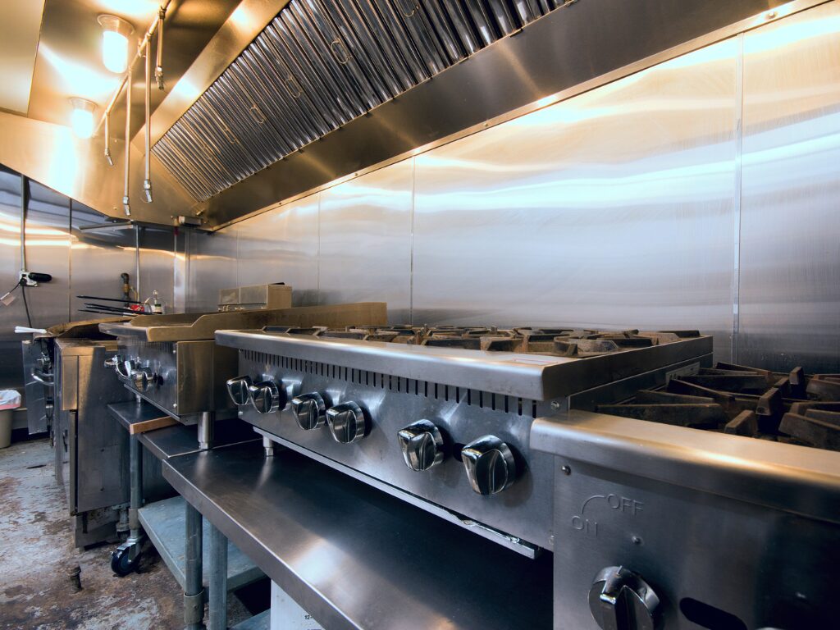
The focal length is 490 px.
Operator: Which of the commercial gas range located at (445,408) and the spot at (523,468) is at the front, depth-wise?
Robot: The spot at (523,468).
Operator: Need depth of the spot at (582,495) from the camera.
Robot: 0.795 metres.
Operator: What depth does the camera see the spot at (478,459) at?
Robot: 0.896 metres.
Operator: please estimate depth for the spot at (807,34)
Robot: 1.535 metres.
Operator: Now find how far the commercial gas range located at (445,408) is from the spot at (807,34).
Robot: 1.651 metres.
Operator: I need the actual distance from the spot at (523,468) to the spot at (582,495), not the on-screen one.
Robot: 0.150 metres.
